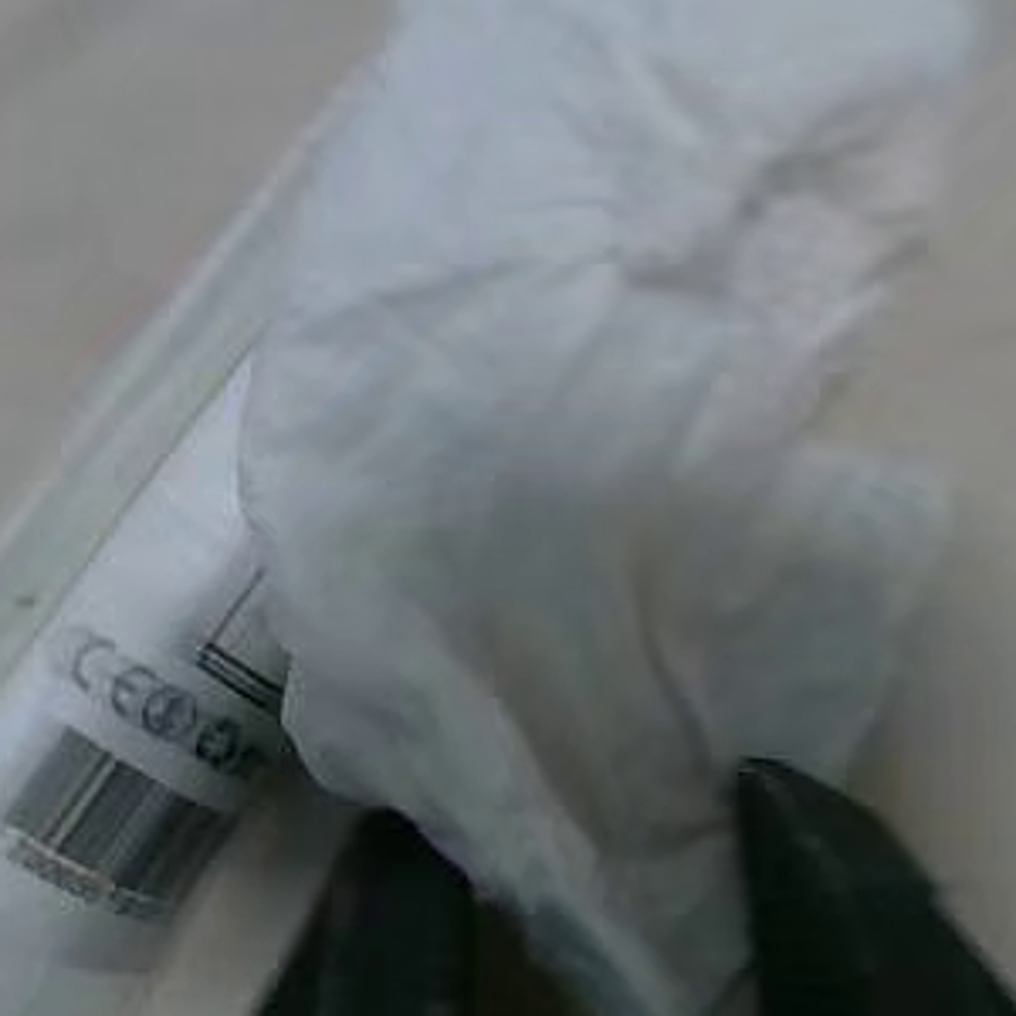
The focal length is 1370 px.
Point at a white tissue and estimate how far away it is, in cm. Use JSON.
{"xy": [618, 194], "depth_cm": 10.0}
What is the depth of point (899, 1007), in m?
0.074
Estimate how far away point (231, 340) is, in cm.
11.7
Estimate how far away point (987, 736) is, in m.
0.100
